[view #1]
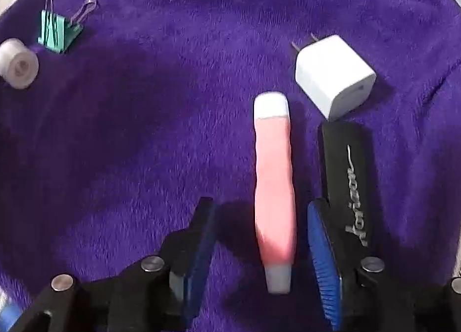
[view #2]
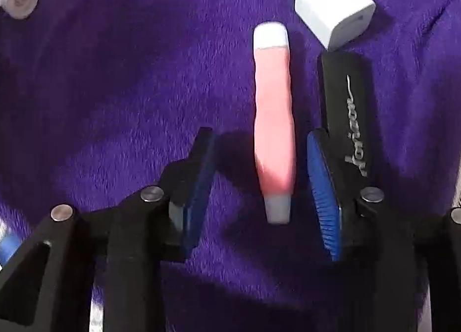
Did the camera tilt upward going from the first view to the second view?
no
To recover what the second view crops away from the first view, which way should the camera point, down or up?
up
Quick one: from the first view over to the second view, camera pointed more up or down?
down
